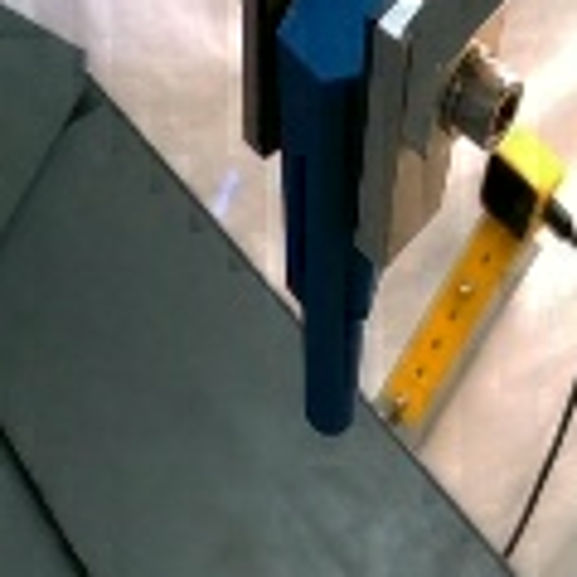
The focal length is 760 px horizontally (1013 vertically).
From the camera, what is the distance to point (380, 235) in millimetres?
122

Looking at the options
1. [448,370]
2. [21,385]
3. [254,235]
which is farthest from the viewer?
[254,235]

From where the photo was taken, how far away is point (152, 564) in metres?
0.473

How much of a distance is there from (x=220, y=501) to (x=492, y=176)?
0.248 m

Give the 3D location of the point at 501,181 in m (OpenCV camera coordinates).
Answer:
(0.146, -0.055, 0.522)

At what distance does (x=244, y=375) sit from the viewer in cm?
53.8

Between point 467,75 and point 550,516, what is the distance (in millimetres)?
512

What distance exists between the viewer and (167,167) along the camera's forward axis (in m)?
0.628

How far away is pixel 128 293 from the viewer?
0.567 metres

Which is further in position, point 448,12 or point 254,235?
point 254,235

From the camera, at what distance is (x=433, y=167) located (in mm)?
122

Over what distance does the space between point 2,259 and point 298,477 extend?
0.261 metres

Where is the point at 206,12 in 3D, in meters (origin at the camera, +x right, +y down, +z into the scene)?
(-0.080, -0.202, 0.746)

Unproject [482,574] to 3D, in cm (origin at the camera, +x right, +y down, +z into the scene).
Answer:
(12.3, 13.6, 47.7)

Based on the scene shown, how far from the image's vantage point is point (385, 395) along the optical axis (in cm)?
57.4

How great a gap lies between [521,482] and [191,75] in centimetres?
41.4

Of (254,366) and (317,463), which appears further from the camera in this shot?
(254,366)

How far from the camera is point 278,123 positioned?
0.450 feet

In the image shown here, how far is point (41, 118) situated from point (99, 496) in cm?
25.5

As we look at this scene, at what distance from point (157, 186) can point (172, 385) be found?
0.469 ft

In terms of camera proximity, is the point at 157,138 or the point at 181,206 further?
the point at 157,138

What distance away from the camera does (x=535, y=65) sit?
64.4cm

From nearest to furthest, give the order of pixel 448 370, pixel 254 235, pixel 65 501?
pixel 65 501
pixel 448 370
pixel 254 235
